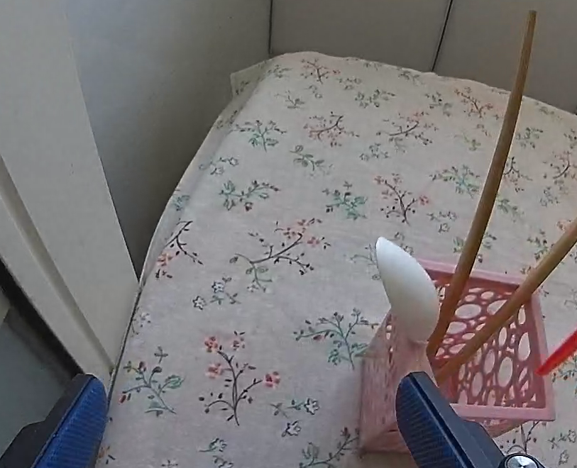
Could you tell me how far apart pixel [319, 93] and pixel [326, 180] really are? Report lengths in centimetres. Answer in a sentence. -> They're about 14.4 cm apart.
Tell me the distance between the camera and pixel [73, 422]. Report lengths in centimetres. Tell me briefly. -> 8.3 cm, roughly.
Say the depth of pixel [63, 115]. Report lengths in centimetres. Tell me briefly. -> About 16.1 cm from the camera.
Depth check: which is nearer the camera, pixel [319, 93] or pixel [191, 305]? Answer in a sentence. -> Pixel [191, 305] sits closer.
